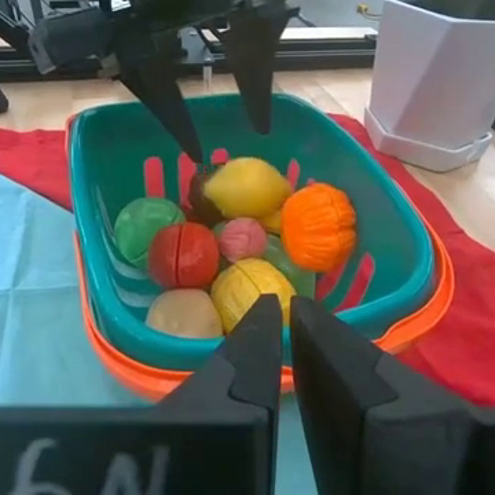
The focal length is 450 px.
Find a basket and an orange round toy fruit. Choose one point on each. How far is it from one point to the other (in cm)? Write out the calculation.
Basket: pixel (129, 164), depth ≈ 32.9 cm
Orange round toy fruit: pixel (319, 238), depth ≈ 25.9 cm
Difference across the image ≈ 14.0 cm
Depth difference = 32.9 − 25.9 = 7.0 cm
Distance = √(difference across the image² + depth difference²) = √(14.0² + 7.0²) = 15.7 cm
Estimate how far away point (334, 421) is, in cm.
7.6
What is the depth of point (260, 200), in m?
0.304
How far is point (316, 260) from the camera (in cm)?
26.7
